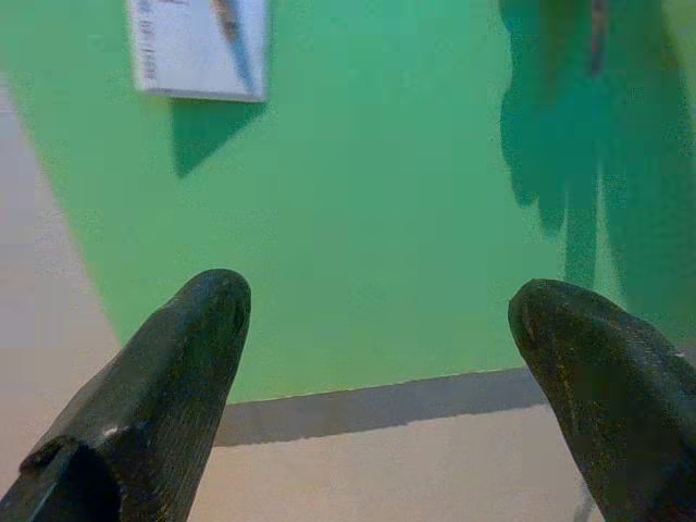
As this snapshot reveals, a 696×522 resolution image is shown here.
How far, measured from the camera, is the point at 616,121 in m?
0.211

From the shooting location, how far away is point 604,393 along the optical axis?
7.0 cm

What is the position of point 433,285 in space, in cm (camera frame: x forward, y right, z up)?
(25.1, 4.7, -1.4)

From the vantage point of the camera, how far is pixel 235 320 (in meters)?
0.092

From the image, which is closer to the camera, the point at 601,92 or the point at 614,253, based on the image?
the point at 601,92

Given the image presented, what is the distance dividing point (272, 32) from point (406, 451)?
0.315 metres

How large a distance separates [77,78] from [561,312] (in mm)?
195

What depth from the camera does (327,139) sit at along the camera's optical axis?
0.201 metres

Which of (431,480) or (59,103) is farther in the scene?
(431,480)

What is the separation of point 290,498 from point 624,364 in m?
0.378

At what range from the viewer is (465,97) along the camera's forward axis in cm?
19.8

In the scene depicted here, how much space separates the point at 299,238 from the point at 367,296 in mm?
52

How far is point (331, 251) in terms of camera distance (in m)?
0.232

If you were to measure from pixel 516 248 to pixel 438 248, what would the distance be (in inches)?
1.73

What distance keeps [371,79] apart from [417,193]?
5.8 centimetres

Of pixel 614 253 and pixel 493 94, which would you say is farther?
pixel 614 253

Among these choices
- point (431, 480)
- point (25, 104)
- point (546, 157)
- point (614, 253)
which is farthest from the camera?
point (431, 480)

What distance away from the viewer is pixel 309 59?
18.3 centimetres

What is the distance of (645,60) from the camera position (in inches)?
7.76

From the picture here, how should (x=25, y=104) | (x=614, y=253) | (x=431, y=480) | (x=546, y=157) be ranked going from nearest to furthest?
(x=25, y=104) < (x=546, y=157) < (x=614, y=253) < (x=431, y=480)

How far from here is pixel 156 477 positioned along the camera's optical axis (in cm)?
6.1

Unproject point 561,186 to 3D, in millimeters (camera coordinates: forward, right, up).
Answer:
(226, 108, 38)

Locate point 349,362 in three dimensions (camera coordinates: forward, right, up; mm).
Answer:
(278, 0, -63)
